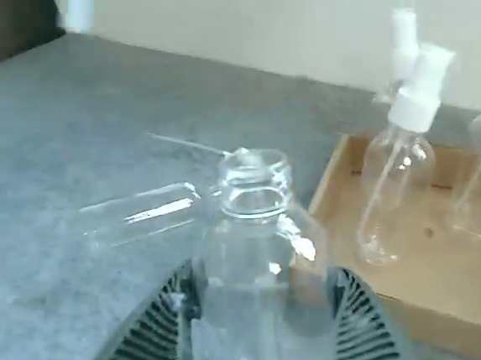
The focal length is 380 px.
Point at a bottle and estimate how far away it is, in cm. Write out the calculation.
Location: (398, 167)
Opposite edges: (367, 148), (434, 160)
Span in pixels = sqrt((434 - 367)**2 + (160 - 148)**2) = 68 px
Real span ~ 3.9 cm
Distance from the camera = focal length * real span / span in pixels = 380 * 3.9 / 68 = 21.8 cm
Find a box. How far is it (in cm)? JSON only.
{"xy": [463, 297], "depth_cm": 24.8}
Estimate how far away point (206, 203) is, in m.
0.329
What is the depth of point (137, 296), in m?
0.264
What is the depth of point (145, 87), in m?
0.493
